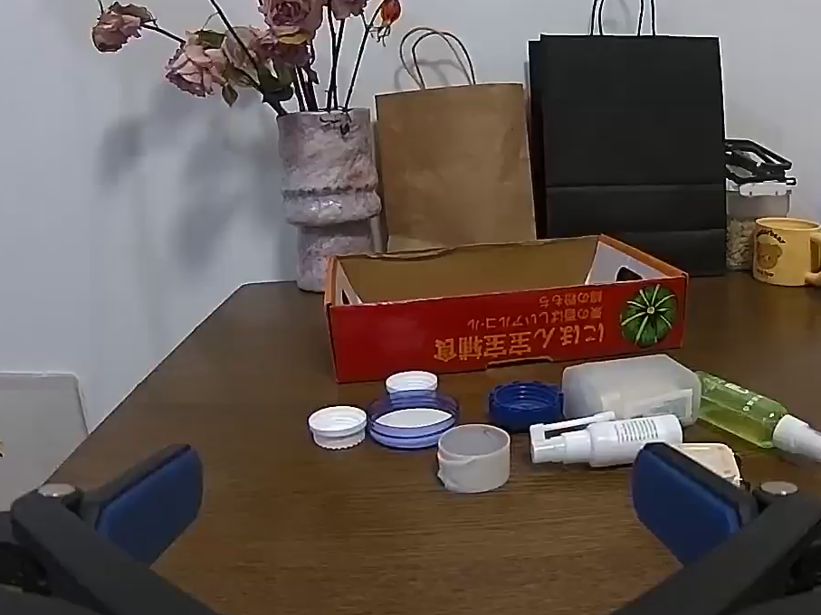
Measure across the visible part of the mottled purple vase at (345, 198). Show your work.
Physical span ≈ 12.6 cm
Opposite edges: (284, 203), (378, 196)
Apparent span = sqrt((378 - 284)^2 + (203 - 196)^2) = 94 px
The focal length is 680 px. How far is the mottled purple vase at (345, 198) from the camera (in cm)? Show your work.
Distance from the camera = focal length * physical span / apparent span = 680 * 12.6 / 94 = 91.1 cm
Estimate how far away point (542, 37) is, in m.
0.83
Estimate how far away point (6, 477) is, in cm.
111.8
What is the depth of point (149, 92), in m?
0.96
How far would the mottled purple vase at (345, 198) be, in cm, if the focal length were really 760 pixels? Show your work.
Distance from the camera = focal length * physical span / apparent span = 760 * 12.6 / 94 = 101.9 cm
